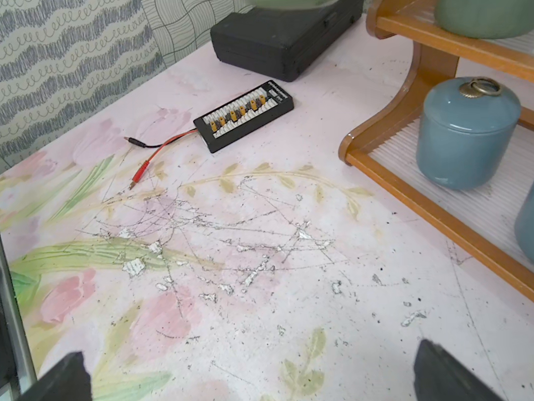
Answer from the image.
(1) distance from fingertips to the black connector board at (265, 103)?
a. 0.917 meters
b. 0.438 meters
c. 0.100 meters
d. 0.209 meters
Solution: b.
